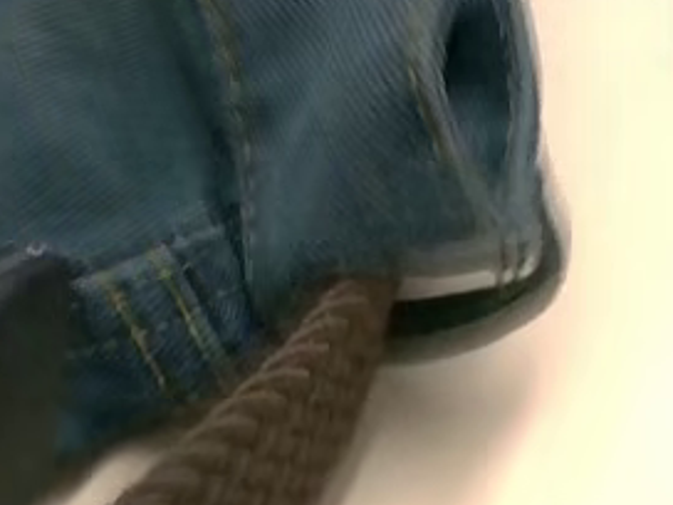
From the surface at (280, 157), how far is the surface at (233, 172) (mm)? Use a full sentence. Taking depth into account, the surface at (280, 157) and the surface at (233, 172) are 10 millimeters apart.
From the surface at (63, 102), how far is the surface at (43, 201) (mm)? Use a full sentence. Taking depth into account, the surface at (63, 102) and the surface at (43, 201) are 17 millimeters apart.
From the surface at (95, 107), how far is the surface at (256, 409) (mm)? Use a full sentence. Taking depth into account, the surface at (95, 107) and the surface at (256, 409) are 60 millimeters apart.
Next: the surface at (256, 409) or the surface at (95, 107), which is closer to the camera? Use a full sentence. Of the surface at (256, 409) and the surface at (95, 107), the lower depth value goes to the surface at (256, 409).
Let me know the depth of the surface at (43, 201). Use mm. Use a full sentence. The distance between the lens and the surface at (43, 201) is 139 millimeters.
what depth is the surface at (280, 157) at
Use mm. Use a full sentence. The distance between the lens and the surface at (280, 157) is 131 millimeters.
